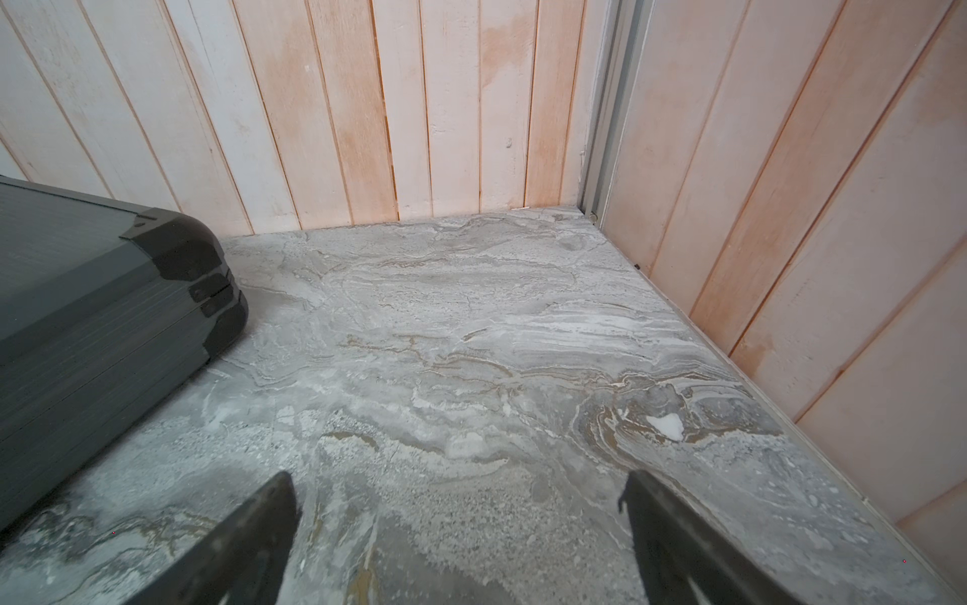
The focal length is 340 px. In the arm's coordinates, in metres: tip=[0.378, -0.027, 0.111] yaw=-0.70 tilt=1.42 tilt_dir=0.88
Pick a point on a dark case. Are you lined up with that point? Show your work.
Dark case: at (78, 293)
Where the gripper would land if it went straight down: below the picture
Gap right in the picture: about -0.213 m
Gap up in the picture: about 0.103 m
Picture right, in the arm's axes = (cos(yaw), sin(yaw)) = (cos(-0.70), sin(-0.70)) = (0.765, -0.644)
Picture up, in the arm's axes = (-sin(yaw), cos(yaw)) = (0.644, 0.765)
Move = gap right * picture right + gap up * picture up = -0.213 * (0.765, -0.644) + 0.103 * (0.644, 0.765) = (-0.097, 0.216) m
Target = tip + move = (0.378, -0.027) + (-0.097, 0.216) = (0.281, 0.189) m
Distance to move = sqrt((-0.097)^2 + 0.216^2) = 0.237 m
Lined up (within 0.02 m)? 0.237 >= 0.02, so no
